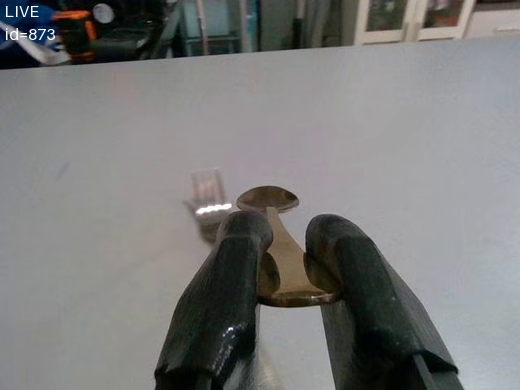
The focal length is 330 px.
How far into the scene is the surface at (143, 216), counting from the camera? Around 23.5 cm
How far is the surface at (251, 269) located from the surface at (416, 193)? Around 21.2 cm
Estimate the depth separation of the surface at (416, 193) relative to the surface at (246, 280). Around 18.0 cm
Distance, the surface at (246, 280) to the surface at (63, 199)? Around 24.5 cm
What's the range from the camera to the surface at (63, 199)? Around 25.6 cm
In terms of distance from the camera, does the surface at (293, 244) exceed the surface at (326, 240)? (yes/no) Yes
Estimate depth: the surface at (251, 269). Around 6.8 cm
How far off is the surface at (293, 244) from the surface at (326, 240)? Around 2.2 cm
